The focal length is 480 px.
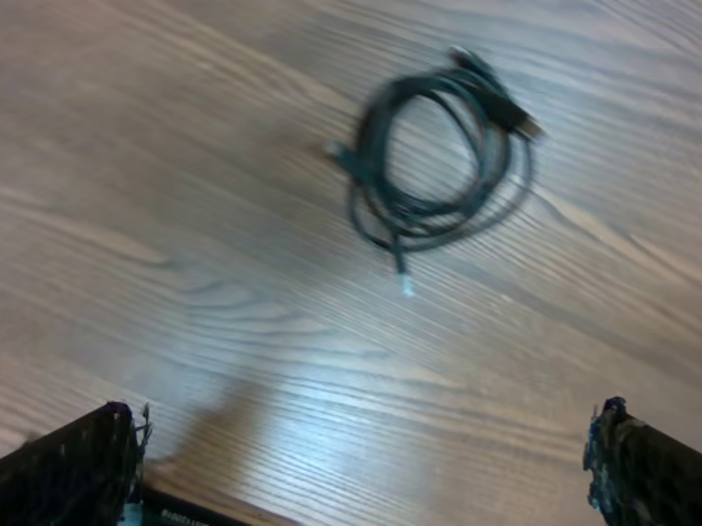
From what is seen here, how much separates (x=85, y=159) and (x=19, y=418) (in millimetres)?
229

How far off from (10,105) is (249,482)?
343mm

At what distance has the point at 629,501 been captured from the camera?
0.08 metres

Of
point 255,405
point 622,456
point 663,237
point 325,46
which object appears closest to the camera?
point 622,456

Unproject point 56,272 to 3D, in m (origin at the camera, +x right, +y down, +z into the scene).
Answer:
(-0.224, 0.007, 0.369)

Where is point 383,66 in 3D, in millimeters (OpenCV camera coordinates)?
(23, -133, 321)

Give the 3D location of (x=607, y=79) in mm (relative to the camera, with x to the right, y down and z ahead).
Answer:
(176, -126, 317)

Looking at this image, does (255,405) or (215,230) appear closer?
(215,230)

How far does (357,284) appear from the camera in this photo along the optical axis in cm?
36.2

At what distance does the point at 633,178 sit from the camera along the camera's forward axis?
13.10 inches

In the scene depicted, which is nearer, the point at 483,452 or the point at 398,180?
the point at 398,180

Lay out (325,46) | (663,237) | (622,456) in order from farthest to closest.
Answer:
(663,237) > (325,46) > (622,456)

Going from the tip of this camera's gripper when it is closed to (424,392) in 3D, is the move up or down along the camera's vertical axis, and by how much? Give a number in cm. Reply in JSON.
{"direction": "down", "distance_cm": 7.1}

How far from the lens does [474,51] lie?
316 mm

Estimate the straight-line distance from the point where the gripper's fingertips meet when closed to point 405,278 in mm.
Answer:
268

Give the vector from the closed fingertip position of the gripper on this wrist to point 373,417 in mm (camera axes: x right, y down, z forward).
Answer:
(16, 94, 296)

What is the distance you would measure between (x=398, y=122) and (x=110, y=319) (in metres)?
0.27

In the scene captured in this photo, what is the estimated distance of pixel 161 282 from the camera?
36.8cm

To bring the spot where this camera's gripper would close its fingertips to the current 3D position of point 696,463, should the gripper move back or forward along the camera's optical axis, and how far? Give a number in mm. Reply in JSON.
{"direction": "back", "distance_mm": 27}

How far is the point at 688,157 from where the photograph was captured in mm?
327

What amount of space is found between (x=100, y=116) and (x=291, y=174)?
139 mm

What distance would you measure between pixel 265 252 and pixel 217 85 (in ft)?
0.40

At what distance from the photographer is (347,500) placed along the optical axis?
0.41 meters

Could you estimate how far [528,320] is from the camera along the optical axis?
36.4 cm

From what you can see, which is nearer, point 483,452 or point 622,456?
point 622,456

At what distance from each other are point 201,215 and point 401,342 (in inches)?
7.07

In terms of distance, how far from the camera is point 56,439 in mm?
78
